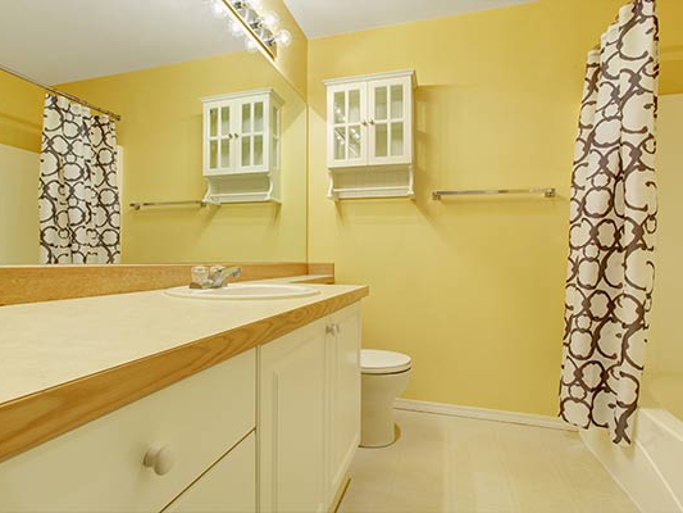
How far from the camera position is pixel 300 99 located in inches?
97.4

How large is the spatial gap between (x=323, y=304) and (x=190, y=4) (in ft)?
4.33

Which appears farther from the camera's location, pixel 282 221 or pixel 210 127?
pixel 282 221

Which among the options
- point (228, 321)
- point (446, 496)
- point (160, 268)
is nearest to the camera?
point (228, 321)

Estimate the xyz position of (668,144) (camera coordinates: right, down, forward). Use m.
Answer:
(1.70, -0.59, 2.04)

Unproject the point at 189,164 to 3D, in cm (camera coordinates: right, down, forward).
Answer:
(-58, -35, 142)

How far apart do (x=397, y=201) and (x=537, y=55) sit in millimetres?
1119

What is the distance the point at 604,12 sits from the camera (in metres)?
2.11

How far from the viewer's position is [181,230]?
1423mm

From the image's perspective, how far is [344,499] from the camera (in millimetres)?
1486

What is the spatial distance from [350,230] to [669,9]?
79.9 inches

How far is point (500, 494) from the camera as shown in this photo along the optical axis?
1548mm

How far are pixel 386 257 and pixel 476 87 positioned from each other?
113 centimetres

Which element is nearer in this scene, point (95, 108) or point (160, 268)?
point (95, 108)

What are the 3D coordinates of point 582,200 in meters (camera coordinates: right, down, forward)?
(1.10, -0.26, 1.78)

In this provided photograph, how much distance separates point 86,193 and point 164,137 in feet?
1.18

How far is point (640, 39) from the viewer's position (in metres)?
1.56

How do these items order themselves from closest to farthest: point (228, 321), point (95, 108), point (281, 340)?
point (228, 321) → point (281, 340) → point (95, 108)

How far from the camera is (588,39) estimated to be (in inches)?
83.6

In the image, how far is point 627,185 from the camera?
1.54m

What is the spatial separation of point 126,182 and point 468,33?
213 centimetres

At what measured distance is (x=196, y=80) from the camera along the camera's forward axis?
146 centimetres

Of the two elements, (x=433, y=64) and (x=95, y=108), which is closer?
(x=95, y=108)
